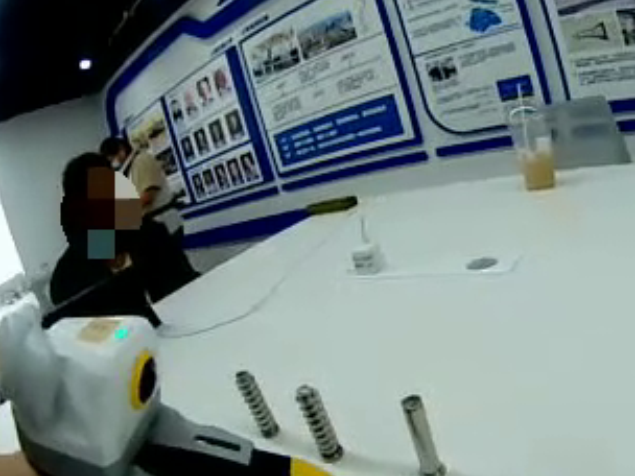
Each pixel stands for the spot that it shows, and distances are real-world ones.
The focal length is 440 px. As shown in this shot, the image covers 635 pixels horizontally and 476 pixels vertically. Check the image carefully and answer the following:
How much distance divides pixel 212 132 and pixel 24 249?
243.2cm

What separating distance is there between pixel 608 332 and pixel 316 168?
275.1 centimetres

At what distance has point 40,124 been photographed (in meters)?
4.08

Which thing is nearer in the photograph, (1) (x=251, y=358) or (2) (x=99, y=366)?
(2) (x=99, y=366)

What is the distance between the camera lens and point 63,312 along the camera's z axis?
0.62 meters

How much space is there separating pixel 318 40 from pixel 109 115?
314.3 cm

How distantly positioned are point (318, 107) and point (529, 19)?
142.1cm

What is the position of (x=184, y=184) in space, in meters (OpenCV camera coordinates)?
(-1.267, -0.519, 4.034)

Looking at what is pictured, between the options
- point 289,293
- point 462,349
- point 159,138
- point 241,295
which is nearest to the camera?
point 462,349

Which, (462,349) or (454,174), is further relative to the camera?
(454,174)

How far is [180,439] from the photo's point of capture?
0.21 m

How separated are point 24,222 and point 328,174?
131.97 inches

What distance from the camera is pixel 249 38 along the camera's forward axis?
9.571 ft

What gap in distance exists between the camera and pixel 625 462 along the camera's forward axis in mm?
172

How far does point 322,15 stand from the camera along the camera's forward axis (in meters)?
2.50

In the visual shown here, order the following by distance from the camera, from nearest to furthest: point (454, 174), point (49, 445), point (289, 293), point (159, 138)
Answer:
point (49, 445) → point (289, 293) → point (454, 174) → point (159, 138)

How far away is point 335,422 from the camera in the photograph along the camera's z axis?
0.32 metres

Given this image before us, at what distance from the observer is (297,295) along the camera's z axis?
2.131ft

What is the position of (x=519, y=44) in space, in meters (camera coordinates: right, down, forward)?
(0.944, -0.988, 1.856)

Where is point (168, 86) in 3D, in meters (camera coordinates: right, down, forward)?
(-1.388, -1.386, 3.687)

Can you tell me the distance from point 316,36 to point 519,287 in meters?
2.53

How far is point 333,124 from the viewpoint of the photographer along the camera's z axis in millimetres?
2750
